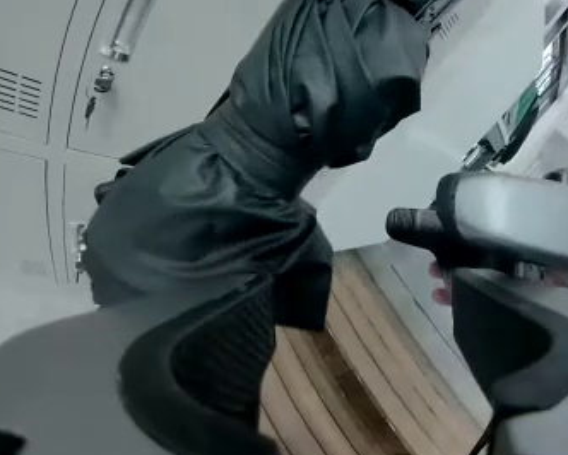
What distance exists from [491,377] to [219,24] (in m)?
0.40

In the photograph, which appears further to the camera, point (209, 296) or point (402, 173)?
point (402, 173)

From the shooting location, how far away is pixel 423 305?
0.93 m

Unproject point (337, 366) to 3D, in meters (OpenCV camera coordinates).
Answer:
(0.142, 0.436, 0.791)

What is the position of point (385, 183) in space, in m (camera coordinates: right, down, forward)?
(0.293, -0.120, 0.709)

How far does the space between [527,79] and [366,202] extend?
732 mm

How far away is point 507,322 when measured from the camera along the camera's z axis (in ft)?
0.17

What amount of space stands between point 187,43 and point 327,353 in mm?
858

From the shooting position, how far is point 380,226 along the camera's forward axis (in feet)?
3.06

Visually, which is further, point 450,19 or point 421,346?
point 421,346

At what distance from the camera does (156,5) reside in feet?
0.77

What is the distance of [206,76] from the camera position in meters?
0.33

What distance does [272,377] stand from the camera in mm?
730

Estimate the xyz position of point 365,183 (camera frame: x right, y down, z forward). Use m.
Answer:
(0.217, -0.114, 0.675)

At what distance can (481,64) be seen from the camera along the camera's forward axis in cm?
41.1

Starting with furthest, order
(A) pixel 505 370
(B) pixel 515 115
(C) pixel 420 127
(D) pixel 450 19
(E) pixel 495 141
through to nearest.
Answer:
(B) pixel 515 115 > (E) pixel 495 141 > (C) pixel 420 127 > (D) pixel 450 19 > (A) pixel 505 370

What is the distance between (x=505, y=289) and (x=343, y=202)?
2.197 feet

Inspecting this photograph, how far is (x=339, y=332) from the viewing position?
0.82 m

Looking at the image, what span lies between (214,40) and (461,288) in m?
0.38

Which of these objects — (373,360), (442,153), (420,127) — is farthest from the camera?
(373,360)

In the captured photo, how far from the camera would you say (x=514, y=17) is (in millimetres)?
295

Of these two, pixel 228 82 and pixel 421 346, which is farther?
pixel 421 346

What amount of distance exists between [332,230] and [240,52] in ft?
1.97
